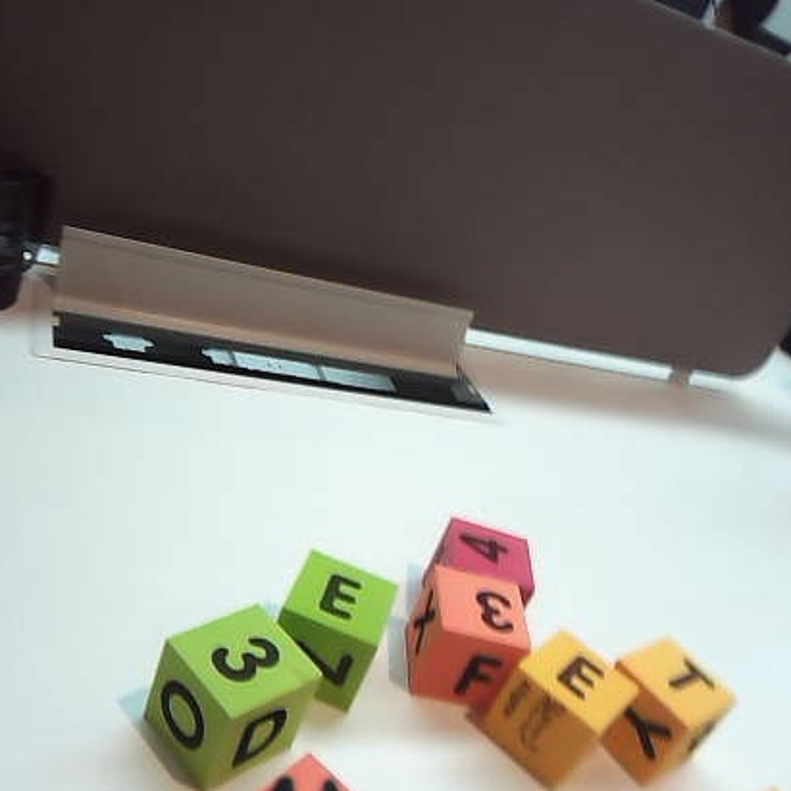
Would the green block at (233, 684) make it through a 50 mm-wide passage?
No.
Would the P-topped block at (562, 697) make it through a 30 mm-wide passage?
No.
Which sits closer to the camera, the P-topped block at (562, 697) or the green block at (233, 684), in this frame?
green block
